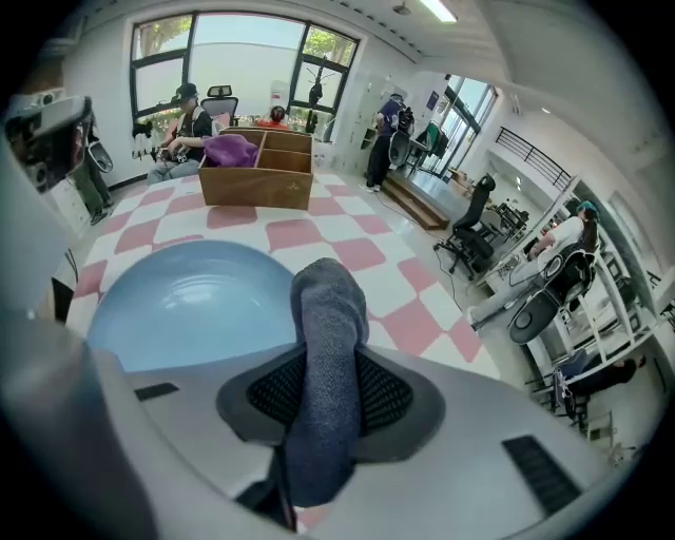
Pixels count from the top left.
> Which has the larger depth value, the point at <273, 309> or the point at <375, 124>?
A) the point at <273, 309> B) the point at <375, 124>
B) the point at <375, 124>
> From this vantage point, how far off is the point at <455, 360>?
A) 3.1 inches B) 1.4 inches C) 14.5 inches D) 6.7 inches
D) 6.7 inches
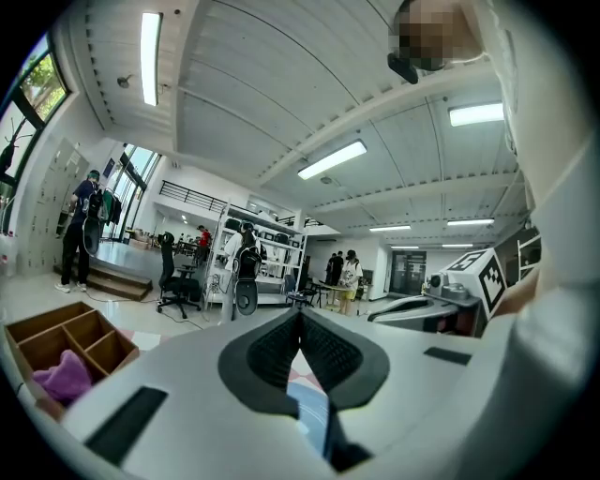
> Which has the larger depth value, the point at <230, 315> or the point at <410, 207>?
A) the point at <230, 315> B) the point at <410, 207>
B) the point at <410, 207>
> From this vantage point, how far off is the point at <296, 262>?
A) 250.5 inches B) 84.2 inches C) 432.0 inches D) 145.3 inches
D) 145.3 inches
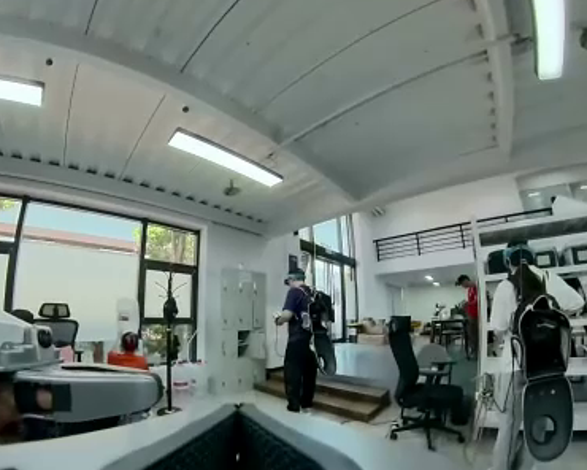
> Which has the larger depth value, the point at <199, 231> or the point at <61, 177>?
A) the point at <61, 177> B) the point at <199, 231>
B) the point at <199, 231>
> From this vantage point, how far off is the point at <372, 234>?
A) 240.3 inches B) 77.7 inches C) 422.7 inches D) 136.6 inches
A) 240.3 inches
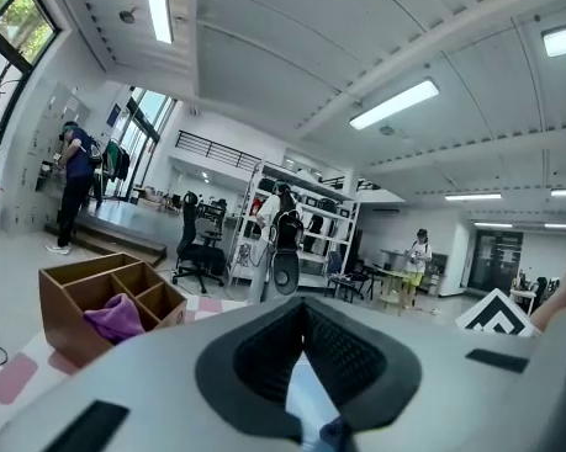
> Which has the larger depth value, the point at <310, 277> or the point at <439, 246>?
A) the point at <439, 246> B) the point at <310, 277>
A) the point at <439, 246>
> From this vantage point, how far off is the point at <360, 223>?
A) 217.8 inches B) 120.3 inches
A) 217.8 inches
